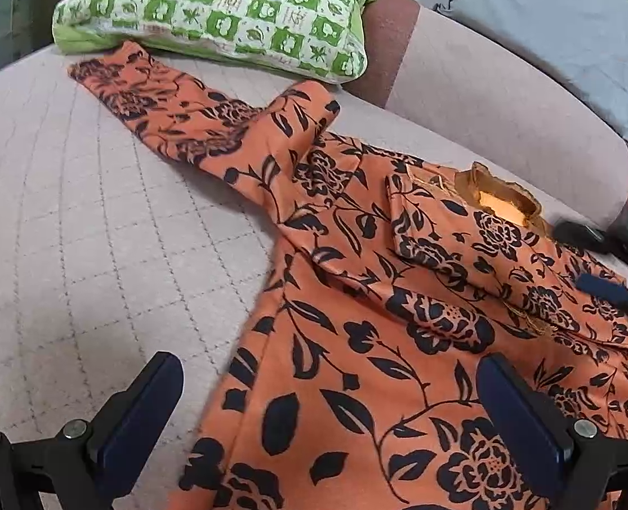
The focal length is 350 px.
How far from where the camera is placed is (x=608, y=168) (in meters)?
0.541

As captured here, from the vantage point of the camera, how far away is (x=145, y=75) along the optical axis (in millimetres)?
370

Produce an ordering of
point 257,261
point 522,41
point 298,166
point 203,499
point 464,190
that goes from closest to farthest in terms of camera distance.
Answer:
point 203,499
point 257,261
point 298,166
point 464,190
point 522,41

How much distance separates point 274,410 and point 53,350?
12.1 centimetres

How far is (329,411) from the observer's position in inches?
6.38

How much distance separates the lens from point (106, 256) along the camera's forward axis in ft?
0.617

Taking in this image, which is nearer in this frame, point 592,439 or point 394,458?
point 592,439

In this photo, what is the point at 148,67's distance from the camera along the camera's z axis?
38.7cm

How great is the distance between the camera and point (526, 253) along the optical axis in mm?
332

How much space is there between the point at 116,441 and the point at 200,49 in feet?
1.632

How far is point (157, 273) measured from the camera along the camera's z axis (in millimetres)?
193

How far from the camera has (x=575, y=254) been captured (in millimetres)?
380

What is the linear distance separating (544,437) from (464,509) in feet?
0.405

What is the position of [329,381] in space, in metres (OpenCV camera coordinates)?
(0.008, 0.067, 0.174)

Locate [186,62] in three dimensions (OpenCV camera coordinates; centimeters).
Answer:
(-19.0, -28.1, 42.8)

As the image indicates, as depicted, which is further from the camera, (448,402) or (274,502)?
(448,402)

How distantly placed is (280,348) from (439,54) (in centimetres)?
57.8

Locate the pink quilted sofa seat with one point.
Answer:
(19, 233)
